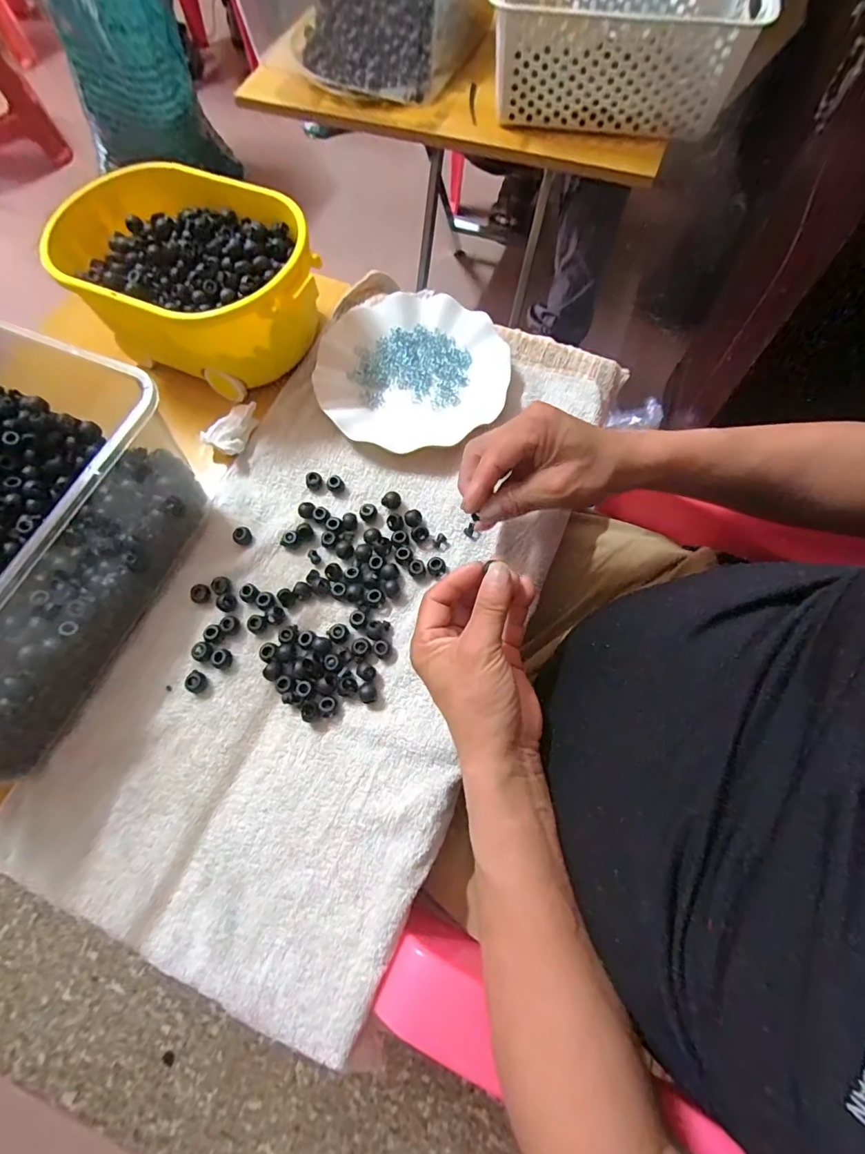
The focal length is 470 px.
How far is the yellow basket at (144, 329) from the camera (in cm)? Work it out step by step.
Edge pixels: (40, 262), (320, 262)
True size ≈ 27.0 cm
Size in pixels = 320 − 40 = 280 px
Depth = focal length × true size / size in pixels = 470 × 27.0 / 280 = 45.3 cm
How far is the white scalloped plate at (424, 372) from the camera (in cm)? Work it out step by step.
Edge pixels: (311, 373), (511, 372)
True size ≈ 19.6 cm
Size in pixels = √((511 − 311)² + (373 − 372)²) = 200 px
Depth = focal length × true size / size in pixels = 470 × 19.6 / 200 = 46.1 cm
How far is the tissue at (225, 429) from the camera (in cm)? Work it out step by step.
Edge pixels: (204, 444), (255, 403)
True size ≈ 6.1 cm
Size in pixels = √((255 − 204)² + (444 − 403)²) = 65 px
Depth = focal length × true size / size in pixels = 470 × 6.1 / 65 = 44.1 cm
